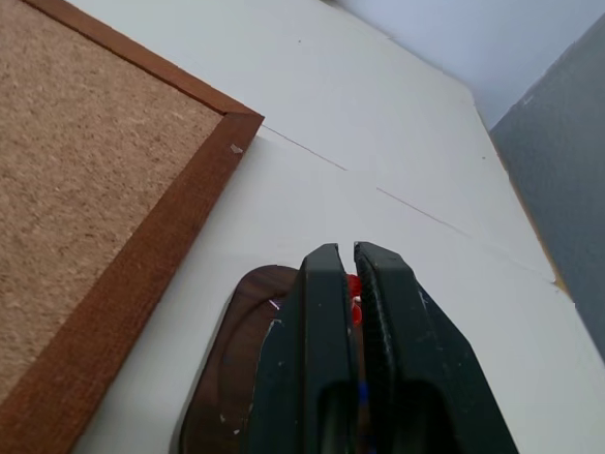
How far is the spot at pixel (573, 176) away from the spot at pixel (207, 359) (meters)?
My estimate is 0.536 m.
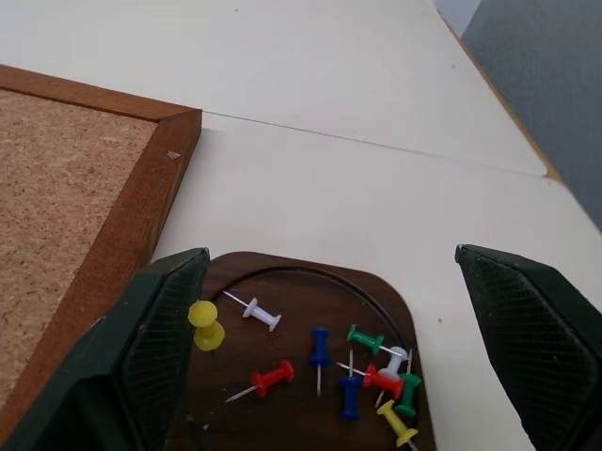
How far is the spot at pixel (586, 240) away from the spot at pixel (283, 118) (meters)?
My estimate is 0.216 m.
